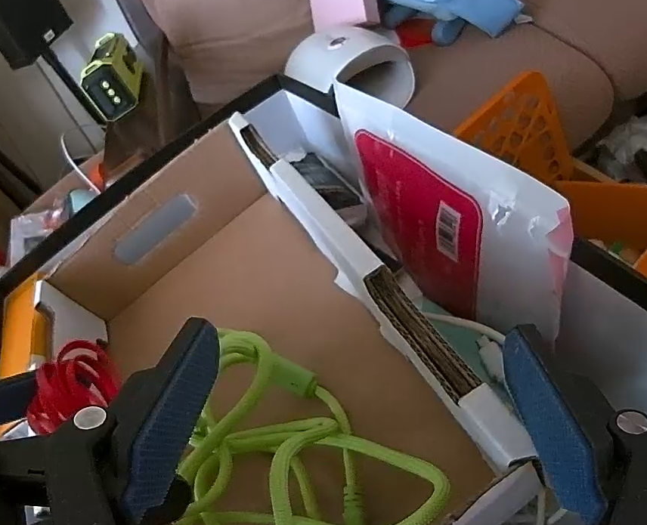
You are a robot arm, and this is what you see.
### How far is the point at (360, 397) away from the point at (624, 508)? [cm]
Roughly 14.8 cm.

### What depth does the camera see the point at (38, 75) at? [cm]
The camera is 94.5 cm from the point at (38, 75).

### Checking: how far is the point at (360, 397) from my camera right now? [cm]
I'd estimate 19.7 cm.

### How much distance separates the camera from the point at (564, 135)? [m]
Somewhere near 0.588 m.

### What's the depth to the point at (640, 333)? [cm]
It's about 14.6 cm away.

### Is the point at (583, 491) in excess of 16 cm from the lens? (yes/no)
no

